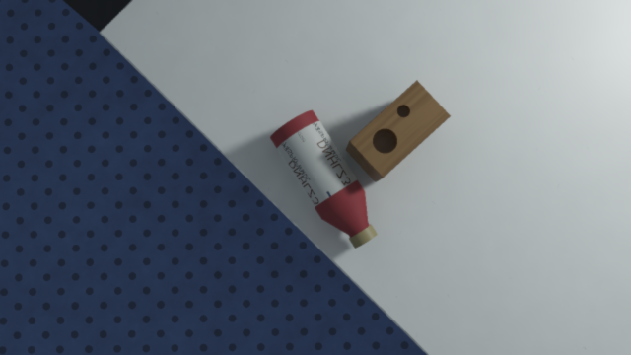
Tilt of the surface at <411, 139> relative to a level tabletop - 0°
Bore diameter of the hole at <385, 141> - 26 millimetres
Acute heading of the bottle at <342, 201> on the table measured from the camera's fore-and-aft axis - 30°
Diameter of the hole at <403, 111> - 14 millimetres
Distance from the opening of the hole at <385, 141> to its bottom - 19 millimetres
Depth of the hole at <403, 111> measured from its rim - 12 millimetres
